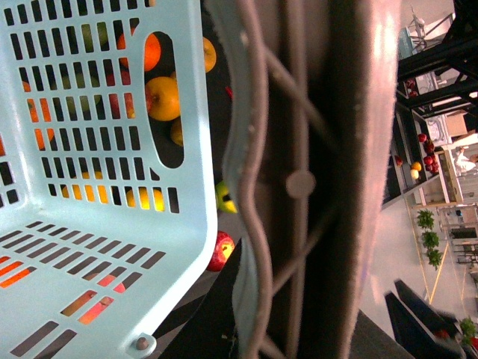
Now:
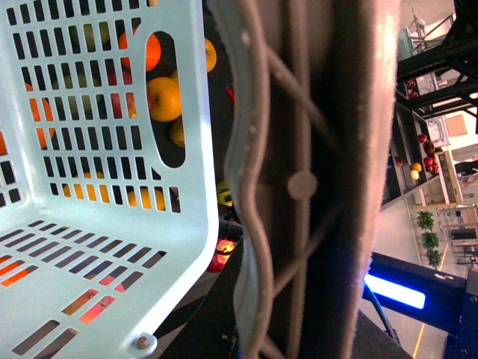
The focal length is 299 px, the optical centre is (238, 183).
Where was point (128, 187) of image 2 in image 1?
[126, 187]
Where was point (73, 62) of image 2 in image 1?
[71, 62]
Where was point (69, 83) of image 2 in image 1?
[67, 83]
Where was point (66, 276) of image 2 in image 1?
[65, 277]
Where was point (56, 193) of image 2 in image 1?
[54, 194]
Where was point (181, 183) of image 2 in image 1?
[180, 183]
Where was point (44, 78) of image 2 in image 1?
[42, 79]
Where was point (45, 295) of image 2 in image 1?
[46, 293]
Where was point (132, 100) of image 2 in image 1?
[130, 101]
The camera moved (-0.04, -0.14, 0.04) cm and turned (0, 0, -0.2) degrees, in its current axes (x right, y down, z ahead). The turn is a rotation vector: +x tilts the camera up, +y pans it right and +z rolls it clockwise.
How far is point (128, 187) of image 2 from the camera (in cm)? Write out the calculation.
Same point in image 1: (126, 187)
Lens distortion: small
Corrected for the turn = (126, 187) rotated by (0, 0, 0.2) degrees = (126, 187)
Shift in x = 126 − 128 = -2 px, too small to triangulate
Estimated depth ≈ 27.2 cm
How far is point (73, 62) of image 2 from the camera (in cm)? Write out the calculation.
Same point in image 1: (71, 62)
Lens distortion: small
Corrected for the turn = (71, 62) rotated by (0, 0, 0.2) degrees = (71, 61)
Shift in x = 71 − 73 = -2 px, too small to triangulate
Estimated depth ≈ 24.6 cm
